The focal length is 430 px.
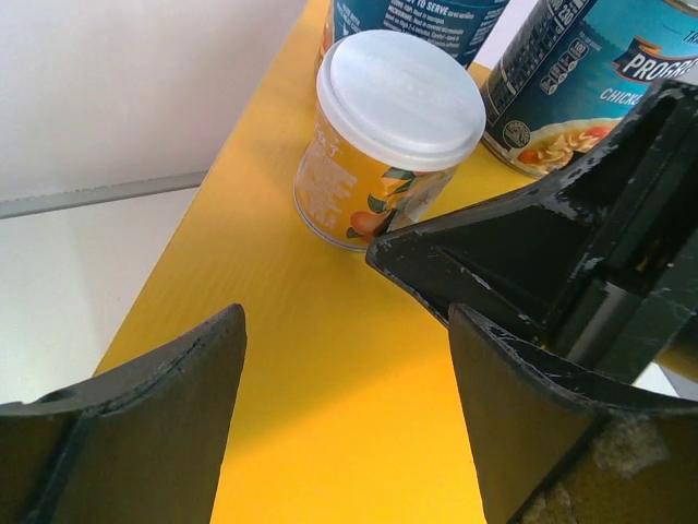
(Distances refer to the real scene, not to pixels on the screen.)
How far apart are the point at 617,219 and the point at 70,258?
57.0 centimetres

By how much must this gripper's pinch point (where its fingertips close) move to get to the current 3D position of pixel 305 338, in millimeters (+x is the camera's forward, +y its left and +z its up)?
(31, 17, -14)

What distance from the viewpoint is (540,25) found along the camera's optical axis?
218 millimetres

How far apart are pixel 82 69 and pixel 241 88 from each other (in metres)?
0.168

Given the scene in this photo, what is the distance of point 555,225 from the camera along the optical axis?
134 mm

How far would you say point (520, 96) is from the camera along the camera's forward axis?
238mm

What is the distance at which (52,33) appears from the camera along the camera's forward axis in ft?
1.250

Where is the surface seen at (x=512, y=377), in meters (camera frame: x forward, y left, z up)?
(0.090, -0.034, -0.024)

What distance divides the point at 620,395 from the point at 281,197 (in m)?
0.169

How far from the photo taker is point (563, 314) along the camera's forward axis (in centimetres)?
13.1

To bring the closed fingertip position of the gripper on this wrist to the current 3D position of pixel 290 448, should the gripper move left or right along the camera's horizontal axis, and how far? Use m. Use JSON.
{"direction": "left", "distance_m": 0.021}

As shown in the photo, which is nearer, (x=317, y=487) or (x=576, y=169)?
(x=576, y=169)

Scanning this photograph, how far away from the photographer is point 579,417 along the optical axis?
6.4 cm

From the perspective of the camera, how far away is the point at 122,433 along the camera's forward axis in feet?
0.228

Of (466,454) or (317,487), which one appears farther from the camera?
(466,454)

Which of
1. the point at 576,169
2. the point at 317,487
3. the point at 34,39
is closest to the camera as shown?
the point at 576,169

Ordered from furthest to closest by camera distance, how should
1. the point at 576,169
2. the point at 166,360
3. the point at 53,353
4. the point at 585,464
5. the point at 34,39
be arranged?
the point at 53,353 → the point at 34,39 → the point at 576,169 → the point at 166,360 → the point at 585,464

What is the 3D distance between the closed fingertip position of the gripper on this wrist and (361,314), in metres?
0.044

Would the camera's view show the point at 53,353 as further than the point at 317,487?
Yes

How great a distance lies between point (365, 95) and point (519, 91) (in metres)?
0.132

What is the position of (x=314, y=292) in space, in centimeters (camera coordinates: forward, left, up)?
(19.1, 1.7, -1.3)

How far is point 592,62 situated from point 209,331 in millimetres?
211

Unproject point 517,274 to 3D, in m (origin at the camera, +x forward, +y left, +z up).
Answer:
(0.148, -0.058, -0.004)

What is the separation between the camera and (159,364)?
92 mm

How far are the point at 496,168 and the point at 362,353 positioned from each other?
152 millimetres

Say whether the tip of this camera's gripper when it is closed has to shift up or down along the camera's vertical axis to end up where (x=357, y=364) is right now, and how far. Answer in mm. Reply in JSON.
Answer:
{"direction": "down", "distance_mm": 24}

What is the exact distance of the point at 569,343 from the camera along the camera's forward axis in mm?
127
